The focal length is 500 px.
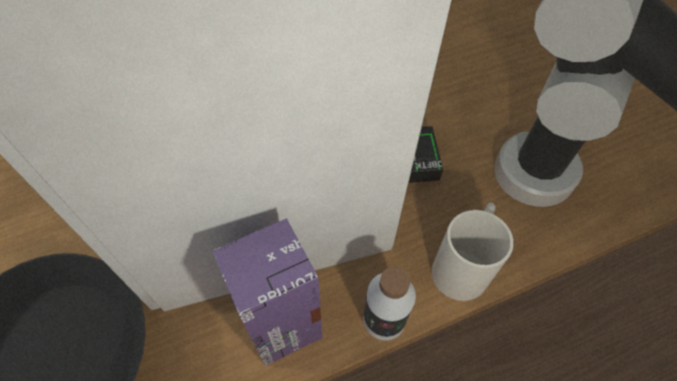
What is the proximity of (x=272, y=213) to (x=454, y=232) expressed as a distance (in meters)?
0.235

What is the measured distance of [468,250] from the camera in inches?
25.47

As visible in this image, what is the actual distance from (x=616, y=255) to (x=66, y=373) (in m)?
1.636

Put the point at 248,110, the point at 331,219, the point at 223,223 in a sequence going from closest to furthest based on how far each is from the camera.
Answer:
the point at 248,110
the point at 223,223
the point at 331,219

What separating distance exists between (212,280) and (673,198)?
62.5cm

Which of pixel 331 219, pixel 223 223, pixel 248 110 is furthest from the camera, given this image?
pixel 331 219

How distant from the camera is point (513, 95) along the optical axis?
0.802 meters

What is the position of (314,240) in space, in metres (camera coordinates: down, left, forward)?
(0.057, 0.028, 0.567)

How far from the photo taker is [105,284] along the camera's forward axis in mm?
608

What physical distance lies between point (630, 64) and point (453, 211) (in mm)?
268

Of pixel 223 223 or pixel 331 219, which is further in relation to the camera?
pixel 331 219

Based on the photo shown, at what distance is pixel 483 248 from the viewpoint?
62.2cm

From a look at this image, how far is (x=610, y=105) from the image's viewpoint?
20.66 inches

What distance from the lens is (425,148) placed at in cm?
70.9

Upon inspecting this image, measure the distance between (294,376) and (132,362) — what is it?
0.632 feet

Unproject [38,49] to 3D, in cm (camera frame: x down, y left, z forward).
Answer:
(-7.9, 16.7, 27.0)

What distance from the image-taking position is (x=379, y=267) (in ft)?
2.108

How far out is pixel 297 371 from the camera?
1.872ft

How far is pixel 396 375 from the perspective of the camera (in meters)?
1.434

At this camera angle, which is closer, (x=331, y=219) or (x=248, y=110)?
(x=248, y=110)

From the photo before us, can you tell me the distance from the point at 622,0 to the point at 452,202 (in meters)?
0.321

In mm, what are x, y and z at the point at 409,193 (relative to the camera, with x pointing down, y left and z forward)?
(4, -100, 703)
